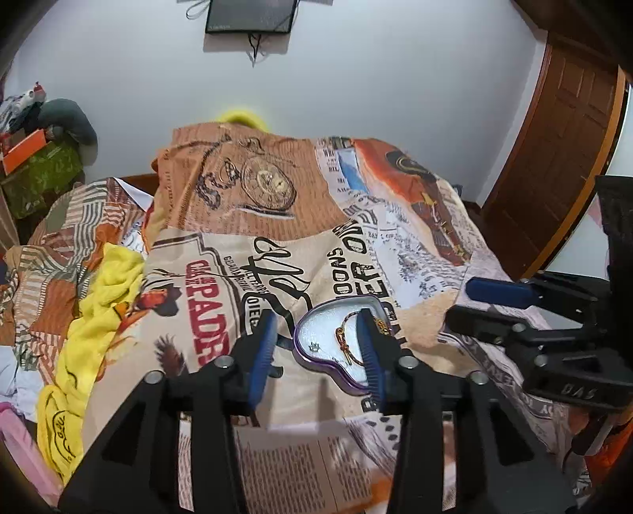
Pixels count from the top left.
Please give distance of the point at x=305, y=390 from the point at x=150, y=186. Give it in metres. ~0.743 metres
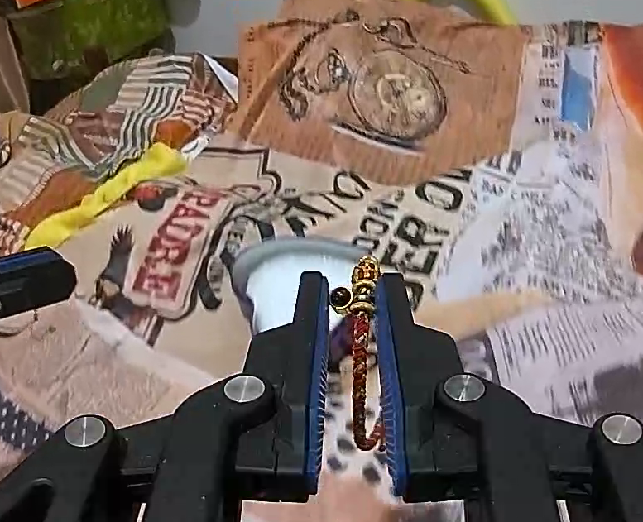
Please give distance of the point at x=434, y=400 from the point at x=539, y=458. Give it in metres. ~0.021 metres
